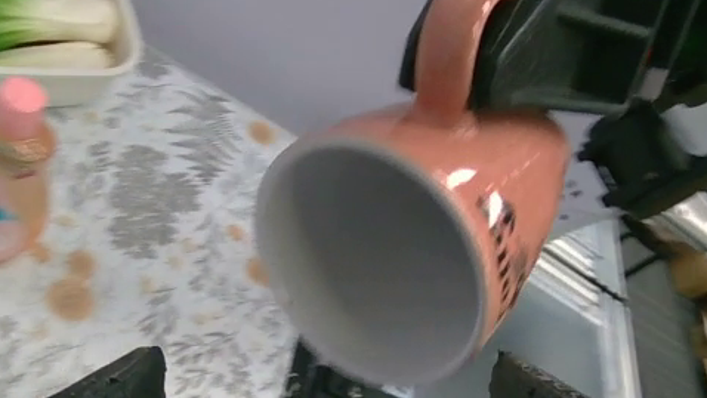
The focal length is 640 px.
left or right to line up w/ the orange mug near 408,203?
right
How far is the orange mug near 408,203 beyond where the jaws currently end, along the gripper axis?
26 mm
